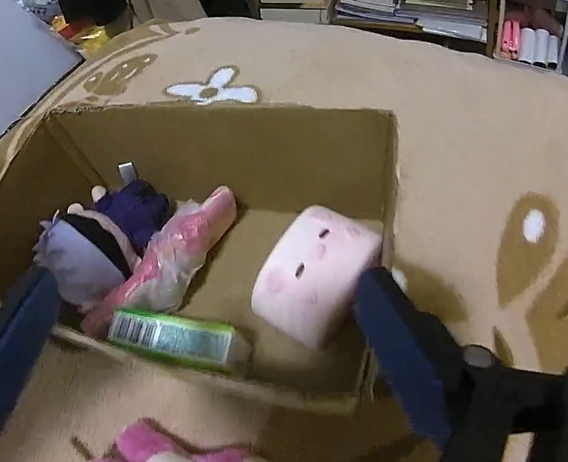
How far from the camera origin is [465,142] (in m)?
0.333

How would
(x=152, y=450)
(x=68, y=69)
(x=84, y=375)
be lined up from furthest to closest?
(x=68, y=69), (x=84, y=375), (x=152, y=450)

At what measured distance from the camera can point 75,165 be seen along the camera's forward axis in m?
0.299

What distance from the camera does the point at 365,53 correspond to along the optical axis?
42.8 cm

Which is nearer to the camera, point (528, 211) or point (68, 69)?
point (528, 211)

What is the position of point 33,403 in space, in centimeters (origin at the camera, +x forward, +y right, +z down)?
(26.1, -18.2, 14.4)

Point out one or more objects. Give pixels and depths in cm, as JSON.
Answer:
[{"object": "blanket", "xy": [514, 142], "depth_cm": 32.4}]

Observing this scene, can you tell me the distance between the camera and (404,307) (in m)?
0.097

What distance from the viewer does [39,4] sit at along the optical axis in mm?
904

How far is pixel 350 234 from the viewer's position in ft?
0.784

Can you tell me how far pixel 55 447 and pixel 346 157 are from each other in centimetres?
28.3

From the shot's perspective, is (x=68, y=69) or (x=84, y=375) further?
(x=68, y=69)

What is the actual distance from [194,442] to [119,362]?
3.27 inches

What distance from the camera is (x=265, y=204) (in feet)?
1.010

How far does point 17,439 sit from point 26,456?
0.017m

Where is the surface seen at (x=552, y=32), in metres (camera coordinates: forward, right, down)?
(0.857, 0.752, -0.473)

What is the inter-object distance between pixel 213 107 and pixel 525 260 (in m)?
0.240

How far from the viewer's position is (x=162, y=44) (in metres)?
0.526
